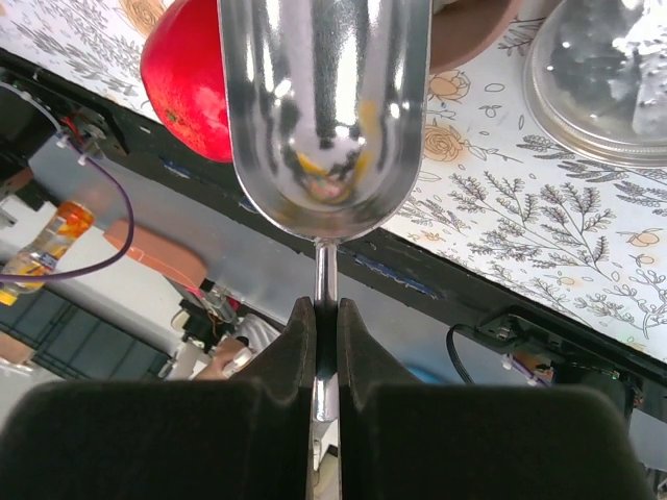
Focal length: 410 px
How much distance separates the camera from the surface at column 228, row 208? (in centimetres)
Depth: 44.6 cm.
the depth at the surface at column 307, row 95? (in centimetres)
Close to 11.0 cm.
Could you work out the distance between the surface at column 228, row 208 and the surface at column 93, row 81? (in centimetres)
Straight line: 16.7 cm.
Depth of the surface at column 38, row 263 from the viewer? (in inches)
Its depth is about 29.3 in.
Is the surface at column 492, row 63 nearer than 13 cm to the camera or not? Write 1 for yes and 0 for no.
0
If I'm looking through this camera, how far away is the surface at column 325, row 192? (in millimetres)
Somewhere near 123 mm.
